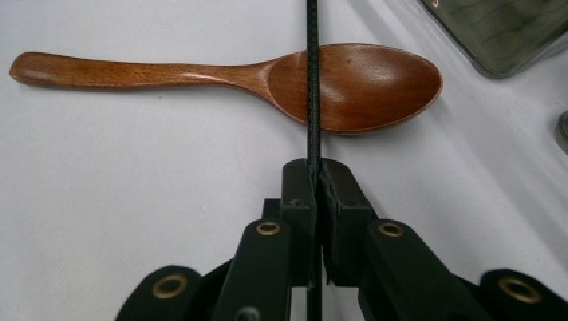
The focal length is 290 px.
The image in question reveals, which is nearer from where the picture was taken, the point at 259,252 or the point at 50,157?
the point at 259,252

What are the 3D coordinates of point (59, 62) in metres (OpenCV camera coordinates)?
(-0.102, -0.045, 0.131)

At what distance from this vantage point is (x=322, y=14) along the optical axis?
0.141m

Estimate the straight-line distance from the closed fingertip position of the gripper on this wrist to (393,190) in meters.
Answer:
0.034

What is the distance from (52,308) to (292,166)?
10.1 centimetres

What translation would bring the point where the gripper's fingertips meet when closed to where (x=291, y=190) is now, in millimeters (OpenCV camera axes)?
(-7, 2, -33)

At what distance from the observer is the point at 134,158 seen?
0.399ft

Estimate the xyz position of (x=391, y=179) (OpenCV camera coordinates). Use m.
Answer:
(0.042, 0.008, 0.114)

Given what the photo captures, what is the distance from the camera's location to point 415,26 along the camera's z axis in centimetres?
13.6

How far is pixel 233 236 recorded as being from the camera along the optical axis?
0.109 metres

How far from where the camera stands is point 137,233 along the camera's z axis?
4.39 inches

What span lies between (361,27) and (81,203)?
14.5 cm

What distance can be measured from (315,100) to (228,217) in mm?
56

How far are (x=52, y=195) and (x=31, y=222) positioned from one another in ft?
0.040

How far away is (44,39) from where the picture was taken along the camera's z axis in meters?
0.144

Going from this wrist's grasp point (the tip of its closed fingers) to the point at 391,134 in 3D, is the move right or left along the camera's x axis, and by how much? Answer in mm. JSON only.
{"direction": "right", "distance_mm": 36}

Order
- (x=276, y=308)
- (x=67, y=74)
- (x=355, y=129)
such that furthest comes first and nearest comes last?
(x=67, y=74), (x=355, y=129), (x=276, y=308)

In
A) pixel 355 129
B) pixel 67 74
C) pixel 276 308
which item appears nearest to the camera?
pixel 276 308

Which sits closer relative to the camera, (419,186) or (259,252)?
(259,252)

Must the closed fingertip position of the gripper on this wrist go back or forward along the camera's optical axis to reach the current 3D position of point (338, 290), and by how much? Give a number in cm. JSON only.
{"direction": "back", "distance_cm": 2.2}

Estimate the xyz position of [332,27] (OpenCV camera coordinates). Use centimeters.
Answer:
(2.3, -6.3, 13.8)

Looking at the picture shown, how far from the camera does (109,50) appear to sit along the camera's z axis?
5.53 inches

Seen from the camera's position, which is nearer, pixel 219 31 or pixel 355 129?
pixel 355 129

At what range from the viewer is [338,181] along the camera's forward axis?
0.082 m

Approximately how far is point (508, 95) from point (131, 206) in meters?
0.163

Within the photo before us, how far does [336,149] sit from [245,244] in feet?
0.223

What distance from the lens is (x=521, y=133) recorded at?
0.118m
